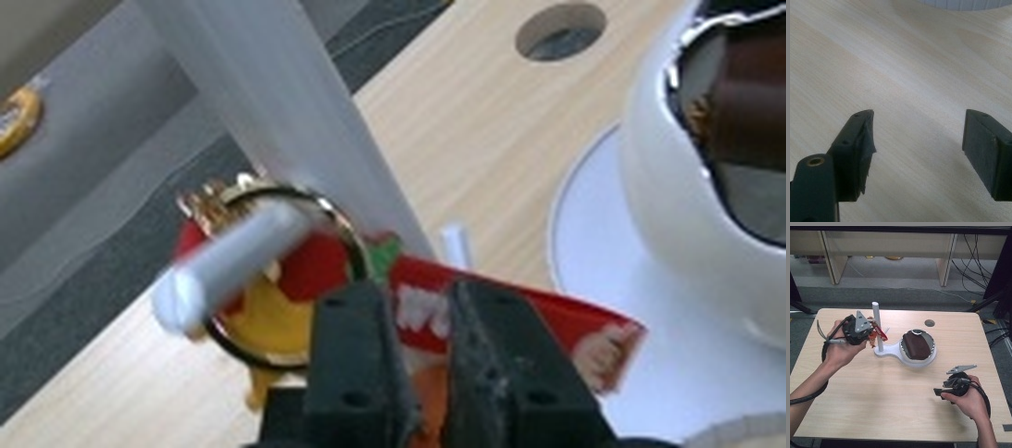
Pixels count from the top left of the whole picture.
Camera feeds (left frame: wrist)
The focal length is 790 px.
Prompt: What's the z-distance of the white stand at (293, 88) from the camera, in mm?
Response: The camera is 117 mm from the white stand at (293, 88).

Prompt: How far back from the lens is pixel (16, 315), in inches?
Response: The depth is 64.0 in.

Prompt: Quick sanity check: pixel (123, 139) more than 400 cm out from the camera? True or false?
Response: False.

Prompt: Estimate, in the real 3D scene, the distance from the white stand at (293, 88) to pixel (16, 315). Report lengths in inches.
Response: The distance is about 67.6 in.

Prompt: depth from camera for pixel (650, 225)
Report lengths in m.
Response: It's about 0.238 m away.

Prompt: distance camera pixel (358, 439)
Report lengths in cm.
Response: 7.4 cm or so.

